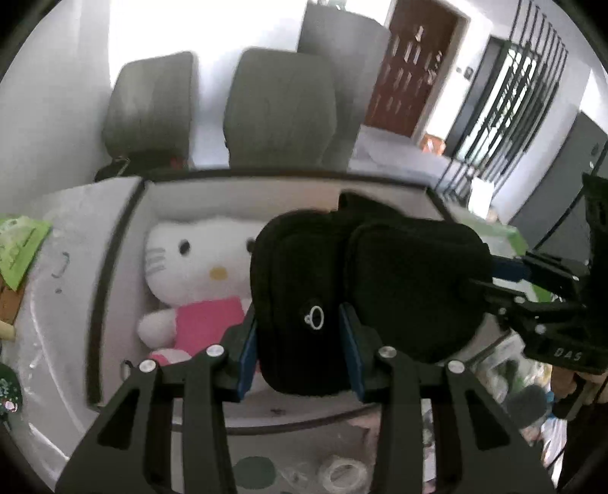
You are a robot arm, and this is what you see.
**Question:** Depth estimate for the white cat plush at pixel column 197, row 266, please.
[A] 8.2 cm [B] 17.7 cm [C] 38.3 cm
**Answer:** B

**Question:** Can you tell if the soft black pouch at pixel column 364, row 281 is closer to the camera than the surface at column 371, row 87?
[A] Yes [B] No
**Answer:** A

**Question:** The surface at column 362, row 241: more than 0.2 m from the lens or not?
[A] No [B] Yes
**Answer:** A

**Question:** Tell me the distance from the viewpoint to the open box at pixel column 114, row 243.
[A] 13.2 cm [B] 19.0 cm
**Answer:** A

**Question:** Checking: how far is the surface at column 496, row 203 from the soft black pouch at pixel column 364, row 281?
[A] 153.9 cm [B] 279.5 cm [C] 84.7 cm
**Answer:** B

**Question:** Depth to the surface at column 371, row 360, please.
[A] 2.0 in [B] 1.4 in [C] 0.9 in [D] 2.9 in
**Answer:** D

